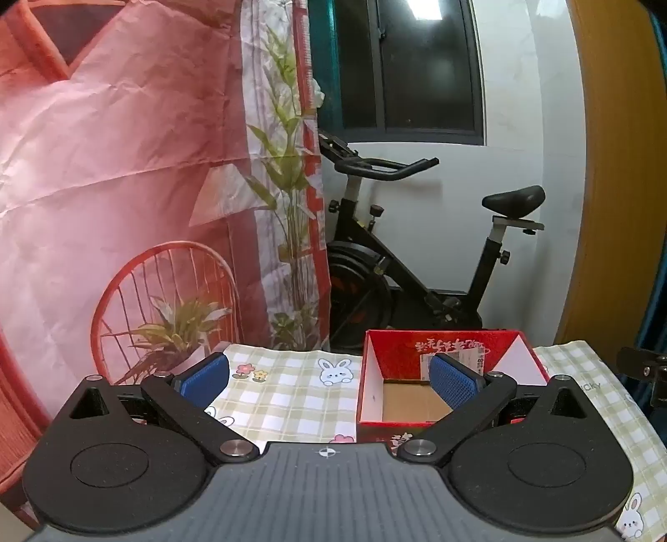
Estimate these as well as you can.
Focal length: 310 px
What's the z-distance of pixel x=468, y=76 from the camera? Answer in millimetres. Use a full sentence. The depth of pixel x=468, y=76 is 1145 millimetres.
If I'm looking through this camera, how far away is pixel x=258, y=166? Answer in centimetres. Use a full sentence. In camera coordinates, pixel x=258, y=166 has a depth of 77.3 centimetres.
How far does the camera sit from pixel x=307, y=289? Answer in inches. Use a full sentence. Pixel x=307, y=289 lies at roughly 43.6 inches from the camera.
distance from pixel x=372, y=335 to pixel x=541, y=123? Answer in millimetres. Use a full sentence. Between pixel x=372, y=335 and pixel x=541, y=123, the distance is 1227 millimetres.
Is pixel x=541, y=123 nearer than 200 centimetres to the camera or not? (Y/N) Y
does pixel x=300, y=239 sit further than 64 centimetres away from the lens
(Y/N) Y
